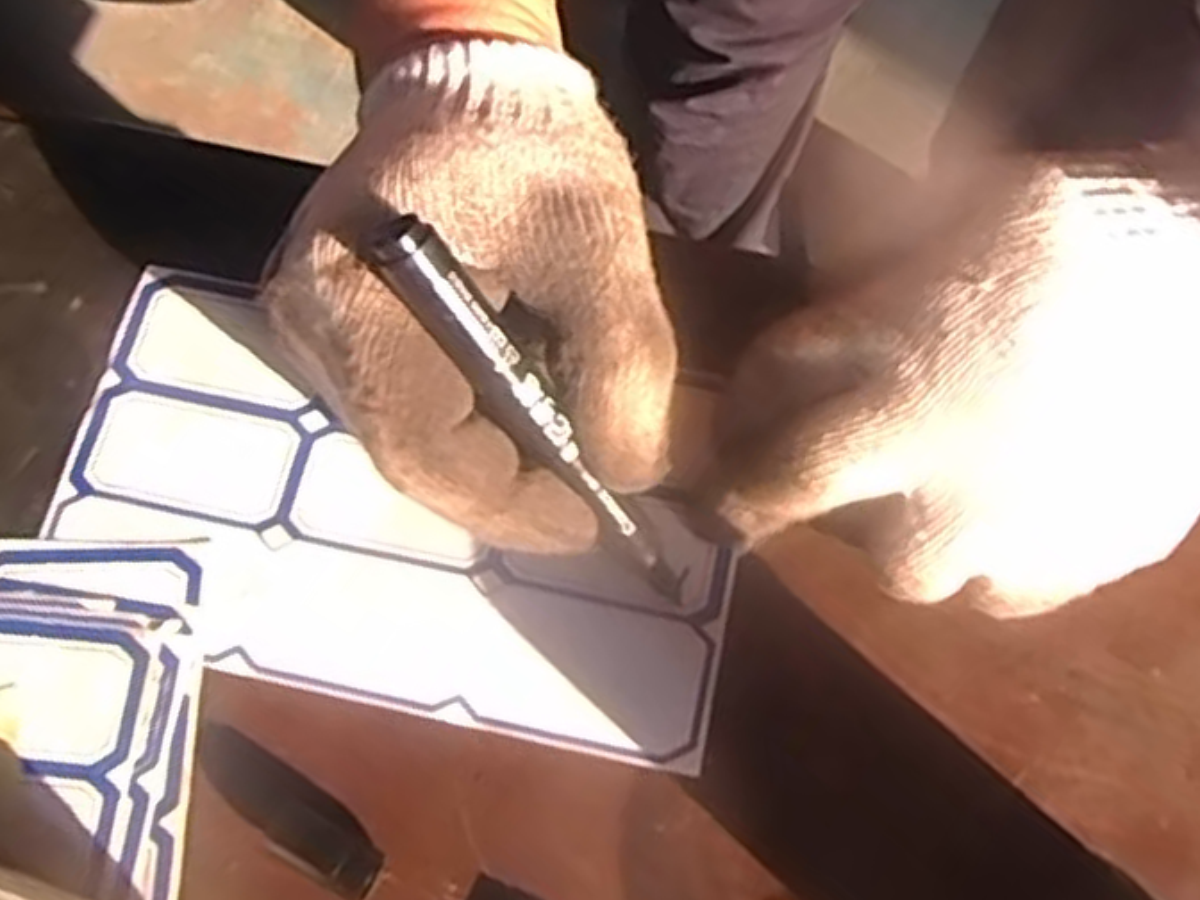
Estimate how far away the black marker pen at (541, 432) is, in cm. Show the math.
Opposite edges: (382, 224), (675, 601)
Real size across the line of sight ≈ 11.9 cm
Size in the image = sqrt((675 - 382)^2 + (601 - 224)^2) = 477 px
Focal length ≈ 1170 px
Distance = focal length * real size / size in the image = 1170 * 11.9 / 477 = 29.2 cm
